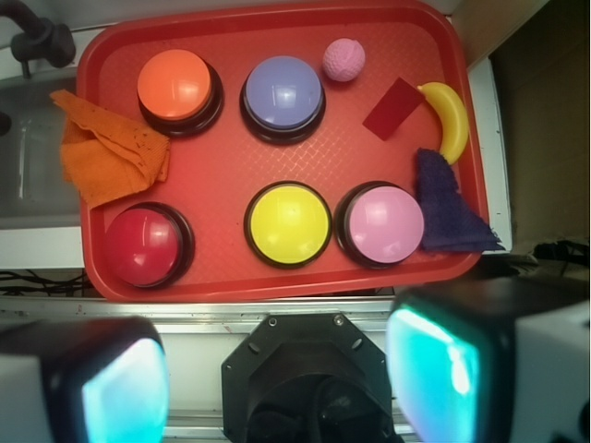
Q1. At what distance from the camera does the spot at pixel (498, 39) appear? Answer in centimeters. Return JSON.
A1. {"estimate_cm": 26.5}

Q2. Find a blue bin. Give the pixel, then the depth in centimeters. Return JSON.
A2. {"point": null, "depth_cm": null}

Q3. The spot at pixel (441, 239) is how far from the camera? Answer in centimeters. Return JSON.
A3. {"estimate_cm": 29.6}

